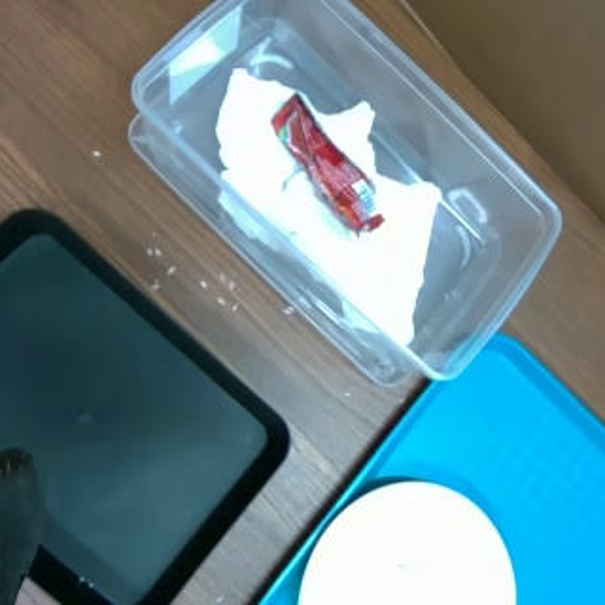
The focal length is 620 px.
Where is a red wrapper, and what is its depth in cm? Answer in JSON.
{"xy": [343, 182], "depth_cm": 53.0}
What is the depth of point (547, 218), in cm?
51.3
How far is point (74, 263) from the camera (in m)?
0.480
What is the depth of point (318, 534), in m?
0.492
